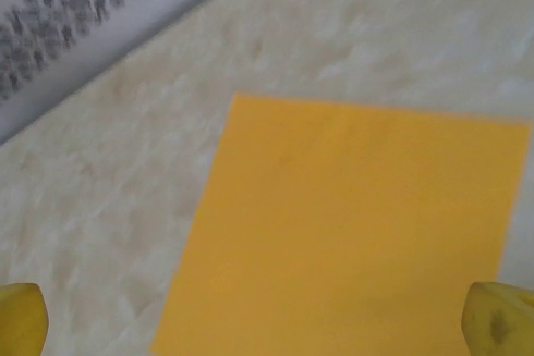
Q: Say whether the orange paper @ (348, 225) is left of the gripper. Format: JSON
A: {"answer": false}
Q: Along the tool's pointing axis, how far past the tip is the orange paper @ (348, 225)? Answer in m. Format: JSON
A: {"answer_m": 0.125}
